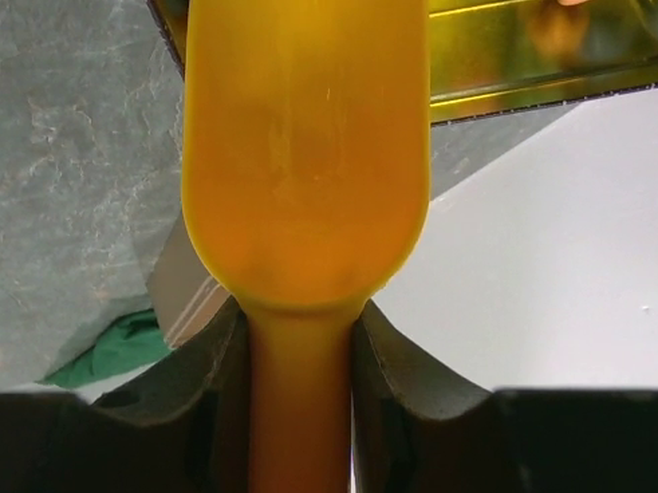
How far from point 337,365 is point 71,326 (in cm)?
44.3

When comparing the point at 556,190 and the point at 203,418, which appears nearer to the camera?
the point at 203,418

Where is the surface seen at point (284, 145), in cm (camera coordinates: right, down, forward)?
(-1.0, -2.2, 11.2)

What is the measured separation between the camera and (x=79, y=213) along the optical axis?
0.976 ft

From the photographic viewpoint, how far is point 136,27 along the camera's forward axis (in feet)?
0.616

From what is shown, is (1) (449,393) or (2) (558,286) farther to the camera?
(2) (558,286)

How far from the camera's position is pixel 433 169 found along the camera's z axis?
0.501 metres

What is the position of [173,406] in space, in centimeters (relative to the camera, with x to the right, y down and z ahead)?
(-2.1, 2.1, 7.0)

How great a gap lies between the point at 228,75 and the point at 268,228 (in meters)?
0.035

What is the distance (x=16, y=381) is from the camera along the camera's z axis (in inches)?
22.94

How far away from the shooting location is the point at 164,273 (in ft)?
1.353

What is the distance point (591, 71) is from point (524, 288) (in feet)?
1.404

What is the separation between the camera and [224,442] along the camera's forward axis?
0.250 feet

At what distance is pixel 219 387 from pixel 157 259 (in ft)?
1.168

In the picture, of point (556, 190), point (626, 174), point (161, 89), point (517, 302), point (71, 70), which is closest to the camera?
point (71, 70)

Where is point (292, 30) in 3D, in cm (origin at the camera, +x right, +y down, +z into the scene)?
(-0.8, -4.7, 11.2)

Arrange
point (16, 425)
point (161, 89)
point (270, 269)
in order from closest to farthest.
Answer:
point (16, 425), point (270, 269), point (161, 89)

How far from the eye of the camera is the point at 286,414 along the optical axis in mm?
112

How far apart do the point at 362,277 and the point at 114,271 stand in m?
0.336

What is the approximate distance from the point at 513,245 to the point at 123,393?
0.546 meters

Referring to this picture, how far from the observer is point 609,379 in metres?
0.529

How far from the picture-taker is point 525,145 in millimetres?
546

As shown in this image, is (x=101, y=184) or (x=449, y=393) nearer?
(x=449, y=393)
